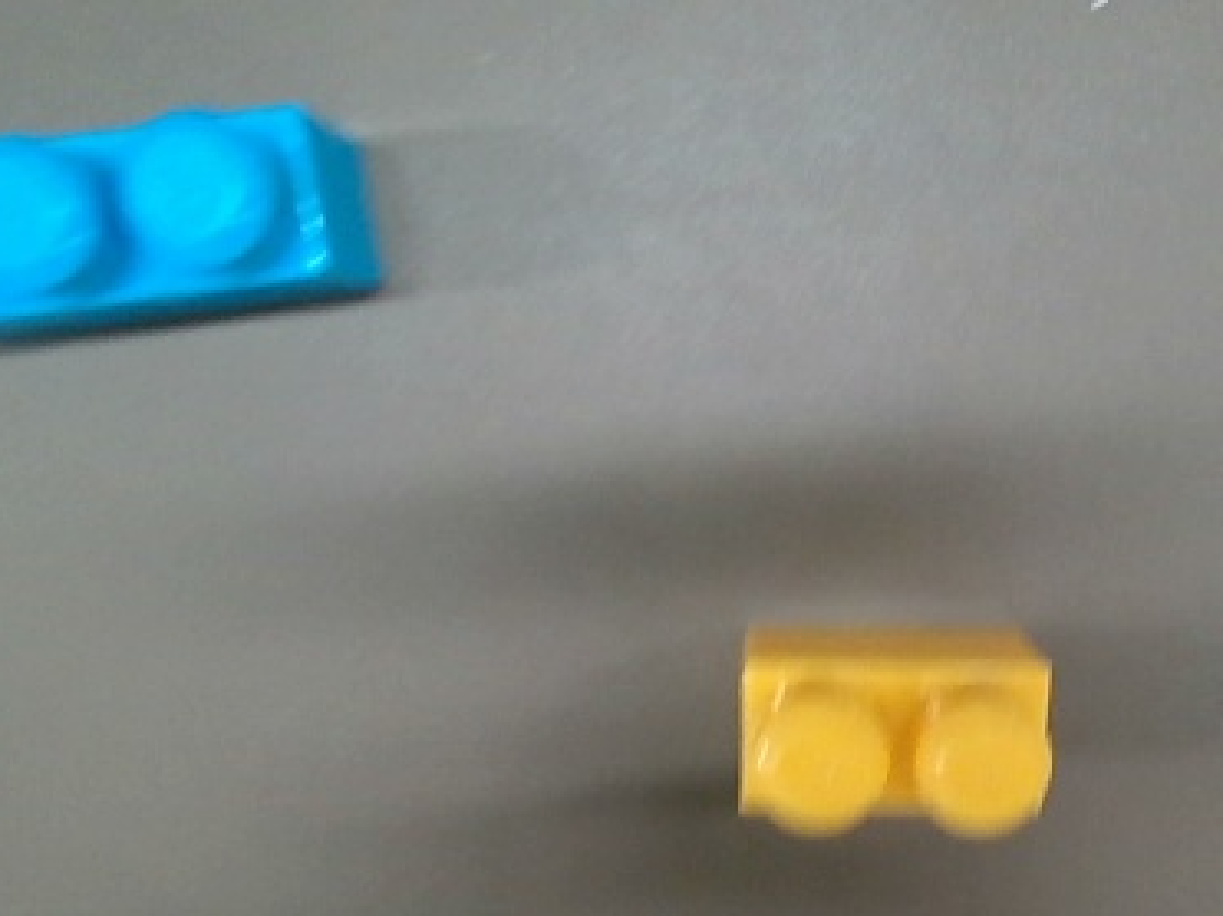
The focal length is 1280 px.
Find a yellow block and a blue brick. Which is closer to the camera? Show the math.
Yellow block: at (894, 726), depth ≈ 25.5 cm
Blue brick: at (60, 215), depth ≈ 22.4 cm
Depths: 22.4 < 25.5
Closer to the camera: blue brick
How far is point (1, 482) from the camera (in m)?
0.284
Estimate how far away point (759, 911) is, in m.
0.307
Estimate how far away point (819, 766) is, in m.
0.243
